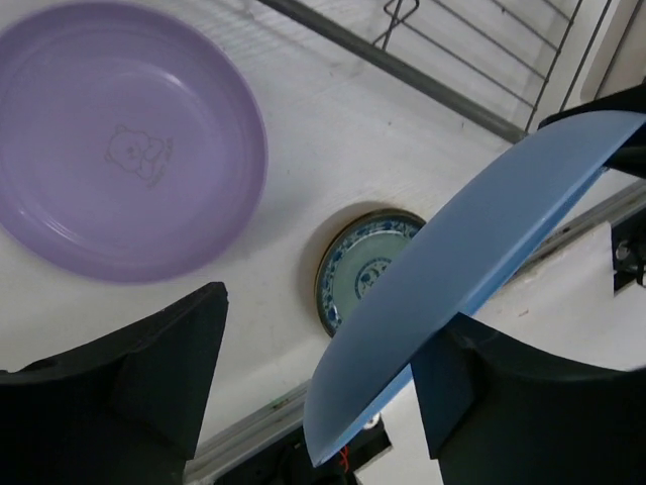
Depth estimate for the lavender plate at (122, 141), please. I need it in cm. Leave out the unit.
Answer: 29.5
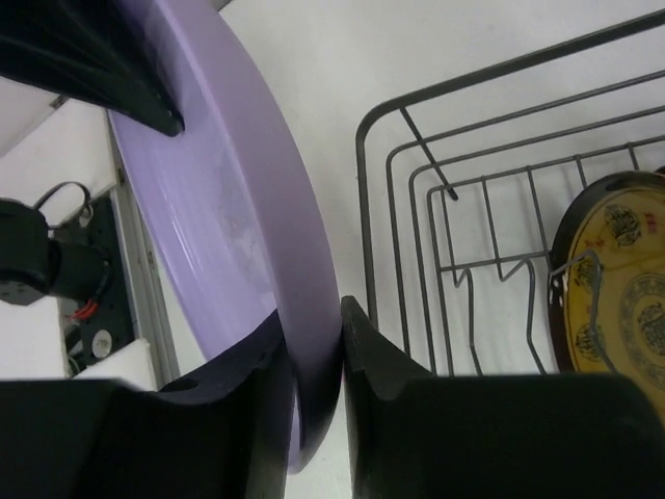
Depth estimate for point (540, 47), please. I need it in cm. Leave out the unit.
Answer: 31.5
